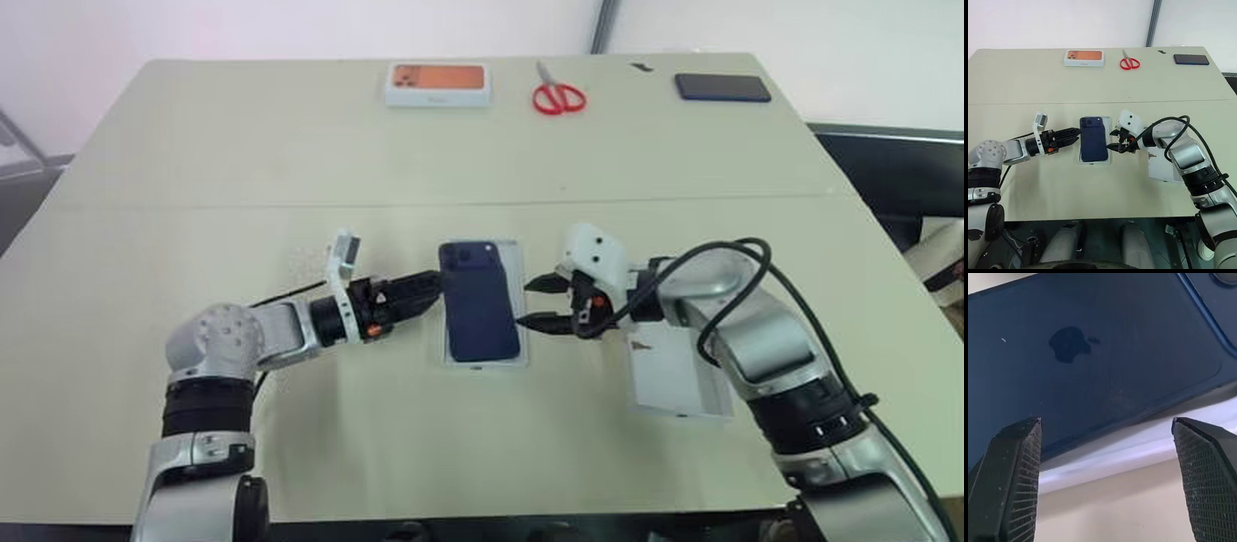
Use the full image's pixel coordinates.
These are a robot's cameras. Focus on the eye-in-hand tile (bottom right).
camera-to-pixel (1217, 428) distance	9 cm
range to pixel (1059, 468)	14 cm
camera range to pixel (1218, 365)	15 cm
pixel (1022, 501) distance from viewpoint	7 cm
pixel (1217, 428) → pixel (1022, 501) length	5 cm
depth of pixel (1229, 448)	8 cm
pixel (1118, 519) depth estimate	15 cm
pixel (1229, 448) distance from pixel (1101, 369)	8 cm
